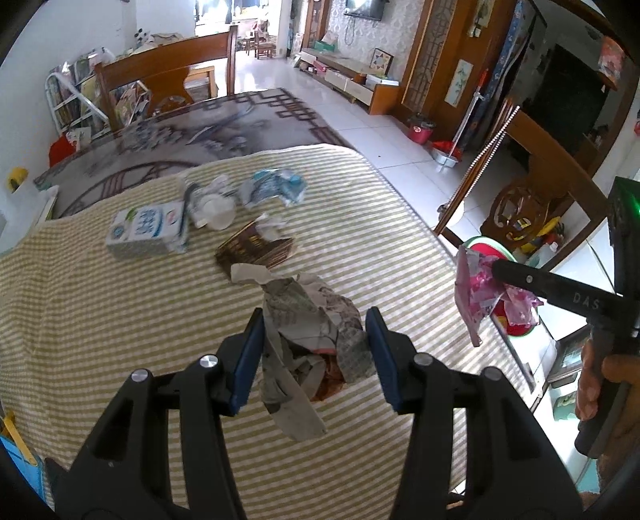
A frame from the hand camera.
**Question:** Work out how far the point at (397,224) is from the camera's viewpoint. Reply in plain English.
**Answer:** The camera sees the point at (397,224) at a depth of 329 mm.

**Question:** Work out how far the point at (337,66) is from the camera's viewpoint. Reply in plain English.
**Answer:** The camera sees the point at (337,66) at a depth of 2378 mm.

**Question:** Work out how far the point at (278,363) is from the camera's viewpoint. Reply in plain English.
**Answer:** The camera sees the point at (278,363) at a depth of 100 mm.

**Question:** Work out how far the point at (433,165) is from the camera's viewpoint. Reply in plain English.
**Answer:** The camera sees the point at (433,165) at a depth of 1853 mm.

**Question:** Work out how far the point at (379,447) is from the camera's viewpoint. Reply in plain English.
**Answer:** The camera sees the point at (379,447) at a depth of 170 mm.

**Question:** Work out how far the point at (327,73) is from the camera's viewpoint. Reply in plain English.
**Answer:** The camera sees the point at (327,73) at a depth of 2520 mm.

